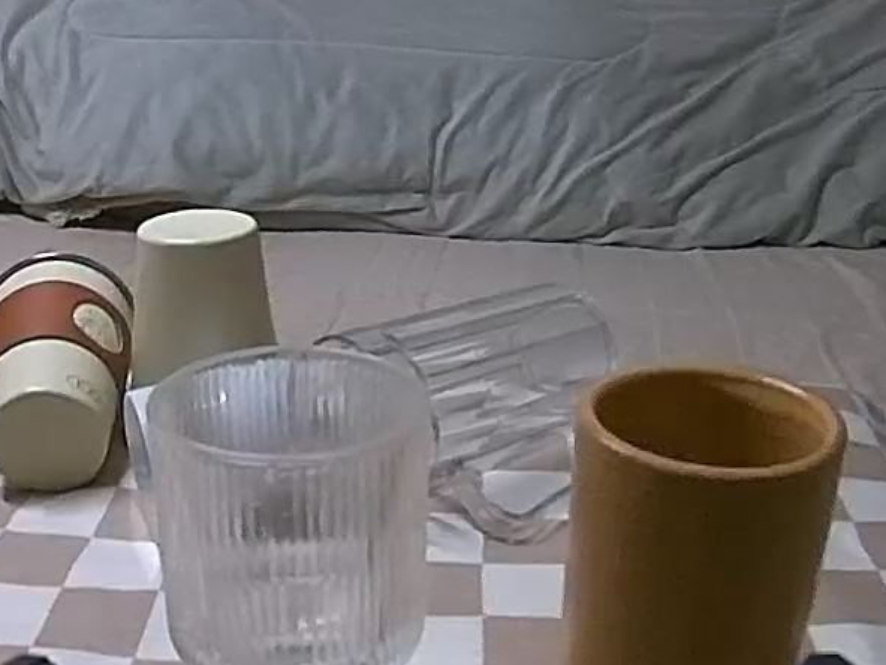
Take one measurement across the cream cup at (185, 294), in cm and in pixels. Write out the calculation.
Actual size ≈ 6.1 cm
Edges: (135, 302), (267, 282)
Apparent size = √((267 - 135)² + (302 - 282)²) = 134 px
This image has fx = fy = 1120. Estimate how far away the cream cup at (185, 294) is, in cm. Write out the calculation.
Depth = focal length · actual size / apparent size = 1120 · 6.1 / 134 = 51.0 cm
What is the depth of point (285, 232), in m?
1.136
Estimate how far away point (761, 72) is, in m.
1.160
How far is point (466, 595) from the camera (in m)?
0.409
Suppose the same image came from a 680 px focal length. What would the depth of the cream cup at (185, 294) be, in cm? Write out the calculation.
Depth = focal length · actual size / apparent size = 680 · 6.1 / 134 = 31.0 cm
